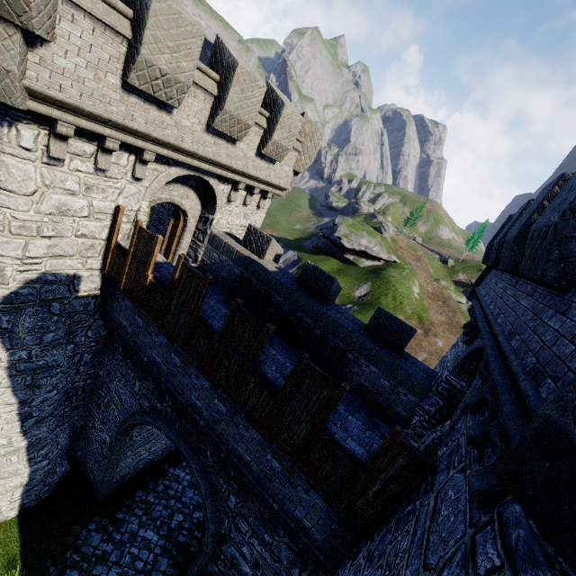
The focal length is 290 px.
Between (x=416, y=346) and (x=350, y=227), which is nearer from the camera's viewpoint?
(x=416, y=346)

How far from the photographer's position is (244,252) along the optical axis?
1131 cm

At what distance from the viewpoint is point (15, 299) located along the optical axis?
7.77 meters

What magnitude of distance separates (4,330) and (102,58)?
7.46 meters

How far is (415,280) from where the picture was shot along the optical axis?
49.2m

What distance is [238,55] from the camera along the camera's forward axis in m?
8.48

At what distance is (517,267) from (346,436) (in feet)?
15.1

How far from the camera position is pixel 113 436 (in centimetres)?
1122

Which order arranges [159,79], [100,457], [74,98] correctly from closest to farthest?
[74,98], [159,79], [100,457]

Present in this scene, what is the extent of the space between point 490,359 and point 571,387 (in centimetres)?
271

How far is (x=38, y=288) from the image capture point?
26.4 ft

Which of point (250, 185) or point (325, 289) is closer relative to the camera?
point (325, 289)

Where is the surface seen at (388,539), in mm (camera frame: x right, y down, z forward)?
(1580, 3961, 4535)

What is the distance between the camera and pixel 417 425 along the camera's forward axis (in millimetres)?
8391

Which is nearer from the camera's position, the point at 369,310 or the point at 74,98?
the point at 74,98

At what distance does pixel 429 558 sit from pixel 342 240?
159 ft

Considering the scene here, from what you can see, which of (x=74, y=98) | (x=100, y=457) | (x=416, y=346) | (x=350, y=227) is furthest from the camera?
(x=350, y=227)

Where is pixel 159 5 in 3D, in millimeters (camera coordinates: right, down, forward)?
(-2630, -5786, 5906)

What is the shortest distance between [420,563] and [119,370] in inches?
417

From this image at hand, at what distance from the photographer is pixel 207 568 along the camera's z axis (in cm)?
904

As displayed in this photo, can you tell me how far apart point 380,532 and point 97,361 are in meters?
11.0

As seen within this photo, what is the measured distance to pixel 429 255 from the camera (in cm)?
6612

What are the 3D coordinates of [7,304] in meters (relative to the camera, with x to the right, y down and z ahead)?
(-7.49, 0.44, 7.69)
